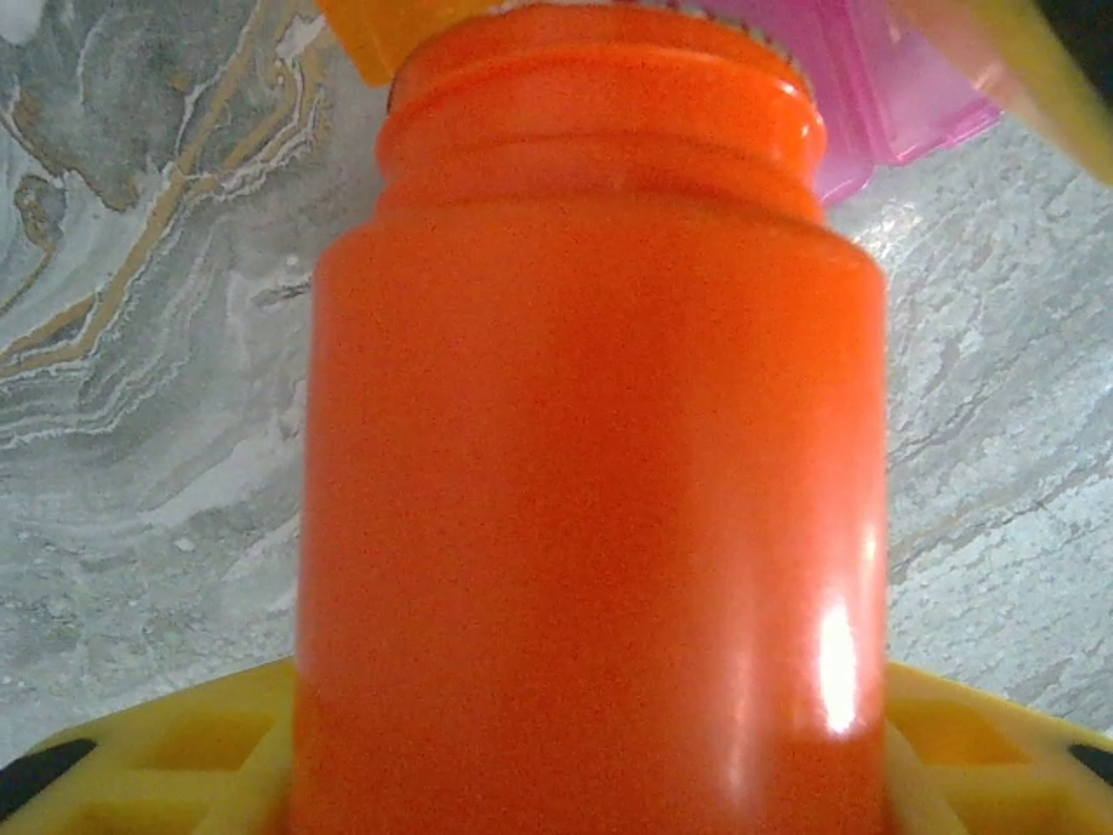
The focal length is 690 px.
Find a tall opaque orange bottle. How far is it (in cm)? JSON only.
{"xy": [593, 557], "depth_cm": 5.1}
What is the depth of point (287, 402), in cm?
11.4
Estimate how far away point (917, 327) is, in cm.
12.9
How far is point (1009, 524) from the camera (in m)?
0.147
